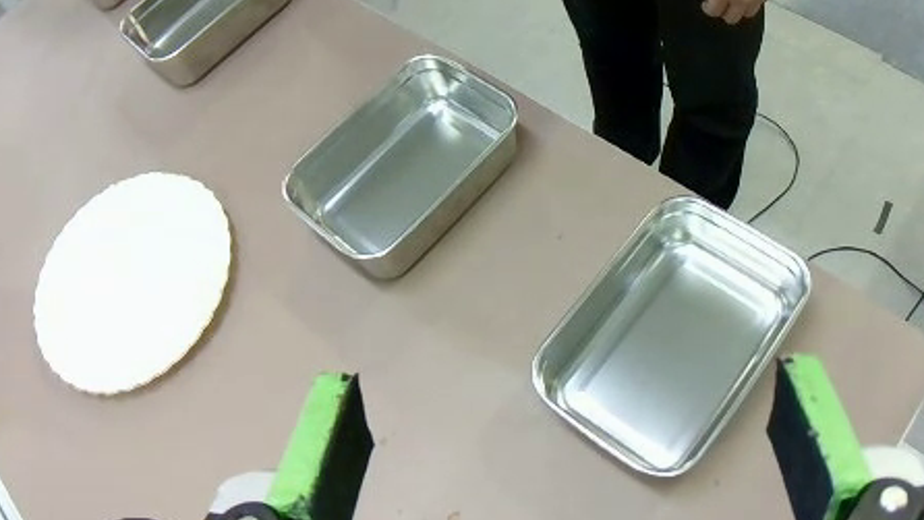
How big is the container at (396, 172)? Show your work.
Real size ≈ 19.0 cm
Edges: (328, 240), (486, 82)
Size in the image = √((486 − 328)² + (240 − 82)²) = 223 px
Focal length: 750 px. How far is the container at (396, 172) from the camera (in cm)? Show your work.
Depth = focal length × real size / size in the image = 750 × 19.0 / 223 = 63.9 cm
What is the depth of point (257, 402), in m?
0.541
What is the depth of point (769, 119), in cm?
171.5
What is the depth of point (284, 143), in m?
0.685
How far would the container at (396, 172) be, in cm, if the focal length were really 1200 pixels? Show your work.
Depth = focal length × real size / size in the image = 1200 × 19.0 / 223 = 102.2 cm
